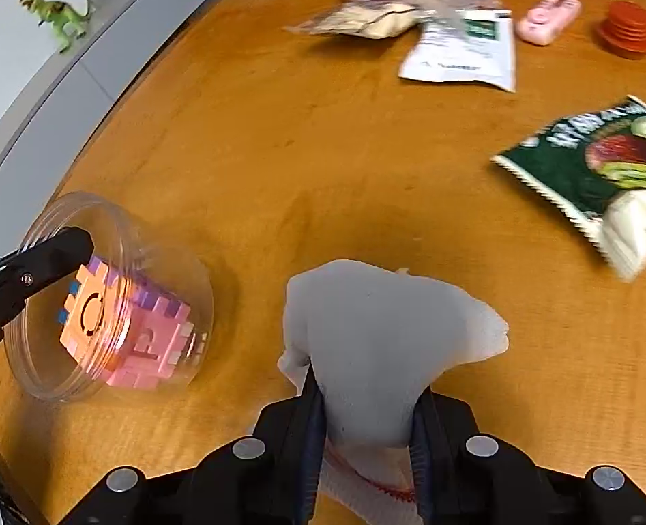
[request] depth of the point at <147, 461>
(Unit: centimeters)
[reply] 19.2 centimeters
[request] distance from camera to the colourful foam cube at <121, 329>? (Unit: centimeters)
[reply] 14.0 centimeters
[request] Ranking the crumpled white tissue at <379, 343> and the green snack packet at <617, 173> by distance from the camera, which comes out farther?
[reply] the green snack packet
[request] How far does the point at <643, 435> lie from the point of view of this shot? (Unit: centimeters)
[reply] 12.2 centimeters
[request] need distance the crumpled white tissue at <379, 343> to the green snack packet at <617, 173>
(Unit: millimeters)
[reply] 135 millimeters
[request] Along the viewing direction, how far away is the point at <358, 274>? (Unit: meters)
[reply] 0.118 meters
